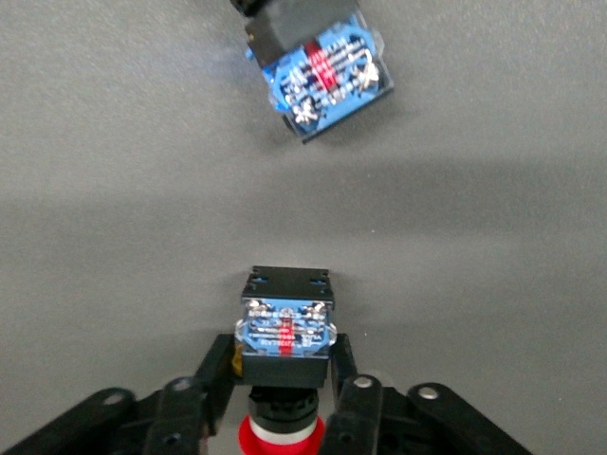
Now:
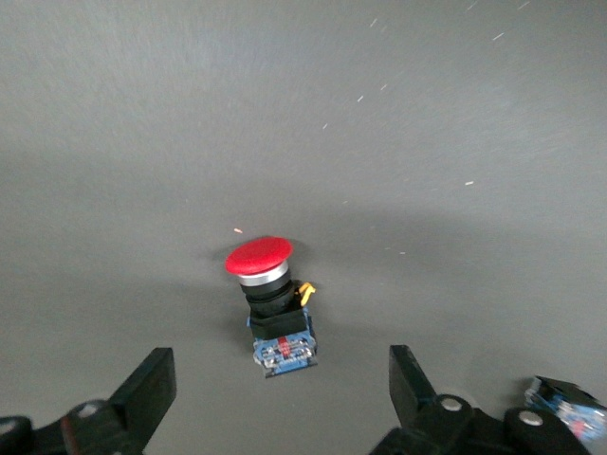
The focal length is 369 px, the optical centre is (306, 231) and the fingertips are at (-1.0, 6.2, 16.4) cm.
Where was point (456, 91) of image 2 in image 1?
out of view
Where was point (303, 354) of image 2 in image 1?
[363, 70]
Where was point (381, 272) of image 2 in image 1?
out of view
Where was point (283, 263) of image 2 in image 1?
out of view
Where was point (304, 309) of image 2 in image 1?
out of view
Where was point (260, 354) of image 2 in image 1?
[280, 91]
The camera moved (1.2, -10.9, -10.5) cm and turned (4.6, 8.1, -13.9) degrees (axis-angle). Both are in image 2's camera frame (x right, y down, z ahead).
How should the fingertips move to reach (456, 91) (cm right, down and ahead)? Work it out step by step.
In image 1: out of view, so can't triangulate
Depth by eye ≈ 21.4 cm
Right of the camera = (x - centre x) · depth / focal length = (456 - 306) · 21.4 / 369 = 8.7 cm
Down from the camera = (y - centre y) · depth / focal length = (91 - 231) · 21.4 / 369 = -8.1 cm
Offset = (right, down, depth) - fingertips = (8.7, -8.1, 21.4) - (-1.0, 6.2, 16.4) = (9.7, -14.3, 5.0) cm
Between the fingers? no
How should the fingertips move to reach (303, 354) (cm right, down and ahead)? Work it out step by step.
In image 1: (363, 70)
Lens distortion: small
With the camera's turn undone = (363, 70) rotated by (-4.6, -8.1, 13.9) degrees = (342, 118)
Shift in y = 118 - 354 = -236 px
Pixels from centre = 118 - 231 = -113 px
Depth = (focal length · move down - pixels from centre · move ahead) / shift = (369 · (-10.9) - (-113) · (-10.5)) / (-236) = (-4022.1 - 1186.5) / (-236) = -5208.6 / (-236) = 22.1 cm
Right of the camera = (x - centre x) · depth / focal length = (303 - 306) · 22.1 / 369 = -0.2 cm
Down from the camera = (y - centre y) · depth / focal length = (354 - 231) · 22.1 / 369 = 7.4 cm
Offset = (right, down, depth) - fingertips = (-0.2, 7.4, 22.1) - (-1.0, 6.2, 16.4) = (0.8, 1.2, 5.7) cm
Between the fingers? no
